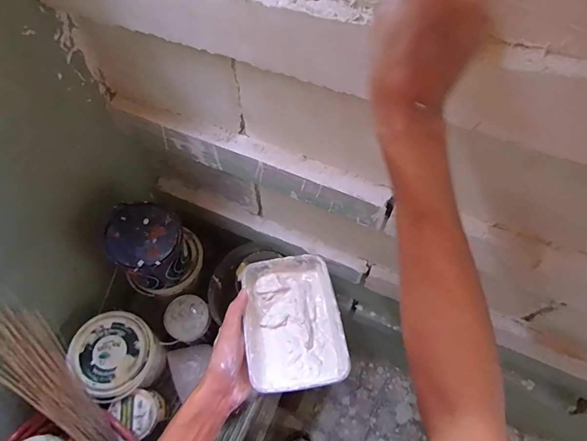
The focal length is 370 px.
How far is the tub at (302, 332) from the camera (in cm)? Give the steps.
Opposite edges: (280, 257), (303, 390)
Real size ~ 16.9 cm
Apparent size = sqrt((303 - 280)**2 + (390 - 257)**2) = 135 px
Depth = focal length * real size / apparent size = 370 * 16.9 / 135 = 46.3 cm
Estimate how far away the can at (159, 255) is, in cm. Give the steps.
Opposite edges: (105, 248), (203, 249)
Real size ~ 22.4 cm
Apparent size = sqrt((203 - 105)**2 + (249 - 248)**2) = 98 px
Depth = focal length * real size / apparent size = 370 * 22.4 / 98 = 84.6 cm
